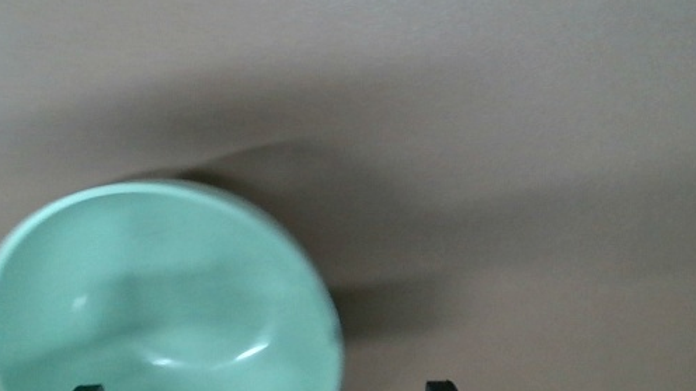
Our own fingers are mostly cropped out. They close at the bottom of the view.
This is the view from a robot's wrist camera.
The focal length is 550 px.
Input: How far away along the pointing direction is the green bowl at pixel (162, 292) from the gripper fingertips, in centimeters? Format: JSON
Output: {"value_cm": 8.4}
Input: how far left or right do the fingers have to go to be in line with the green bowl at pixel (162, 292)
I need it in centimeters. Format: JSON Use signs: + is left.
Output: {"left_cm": 5.3}
